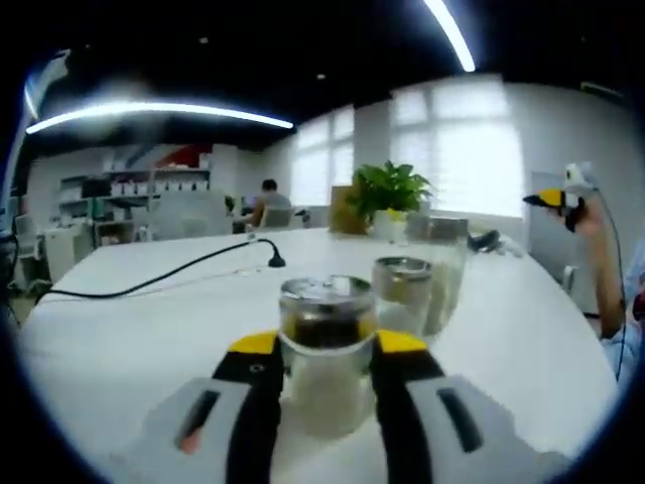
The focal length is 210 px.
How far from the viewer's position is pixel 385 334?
0.338 ft

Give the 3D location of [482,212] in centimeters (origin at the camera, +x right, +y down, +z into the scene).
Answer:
(172.3, -30.5, 188.0)

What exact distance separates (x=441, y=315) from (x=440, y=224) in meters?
0.098

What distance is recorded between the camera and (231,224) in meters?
2.693

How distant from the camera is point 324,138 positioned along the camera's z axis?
358.9cm

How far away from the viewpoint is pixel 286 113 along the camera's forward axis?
362.1 cm

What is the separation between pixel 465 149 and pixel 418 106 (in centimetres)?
89.3

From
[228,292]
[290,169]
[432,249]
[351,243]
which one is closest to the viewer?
[432,249]

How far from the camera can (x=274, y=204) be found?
2.568 metres

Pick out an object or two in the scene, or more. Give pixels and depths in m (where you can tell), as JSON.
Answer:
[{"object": "glass seasoning bottle", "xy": [324, 348]}, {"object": "potted plant", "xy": [387, 192], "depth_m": 0.899}, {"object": "white table", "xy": [151, 334]}, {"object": "person", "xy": [267, 199], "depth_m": 2.526}]

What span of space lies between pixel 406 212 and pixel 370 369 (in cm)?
93.2

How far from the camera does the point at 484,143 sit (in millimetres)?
1738

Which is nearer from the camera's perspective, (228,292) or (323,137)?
(228,292)

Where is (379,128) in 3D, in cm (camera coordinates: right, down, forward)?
(75.6, -163.8, 273.8)

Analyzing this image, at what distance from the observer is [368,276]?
1.293ft

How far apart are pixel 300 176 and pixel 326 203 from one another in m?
0.934

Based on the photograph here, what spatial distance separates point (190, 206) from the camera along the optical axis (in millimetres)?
1109

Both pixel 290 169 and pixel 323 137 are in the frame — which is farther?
pixel 290 169
